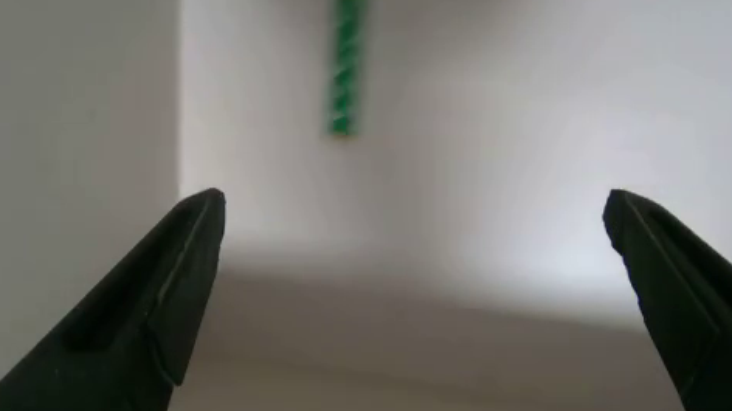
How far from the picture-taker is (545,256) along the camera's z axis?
282mm

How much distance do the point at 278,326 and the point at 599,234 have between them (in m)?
0.191

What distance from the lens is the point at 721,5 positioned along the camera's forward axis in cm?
23.4

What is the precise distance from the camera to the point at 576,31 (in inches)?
9.82

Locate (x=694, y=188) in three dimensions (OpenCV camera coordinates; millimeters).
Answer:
(173, -9, 263)

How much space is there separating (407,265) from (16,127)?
0.193 meters

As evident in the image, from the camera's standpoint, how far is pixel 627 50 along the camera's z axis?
0.815ft

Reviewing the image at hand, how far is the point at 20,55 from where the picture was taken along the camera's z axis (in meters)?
0.183

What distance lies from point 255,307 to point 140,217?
0.083 m

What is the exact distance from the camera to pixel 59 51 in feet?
0.657

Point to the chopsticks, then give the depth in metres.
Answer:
[346,44], 0.261 metres

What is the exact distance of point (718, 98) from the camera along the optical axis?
24.8cm

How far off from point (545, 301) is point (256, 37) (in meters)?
0.214

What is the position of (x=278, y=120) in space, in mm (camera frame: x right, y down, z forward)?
(-48, -46, 281)

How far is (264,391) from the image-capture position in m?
0.274

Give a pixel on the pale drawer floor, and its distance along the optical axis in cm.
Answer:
(538, 169), 27.3 cm
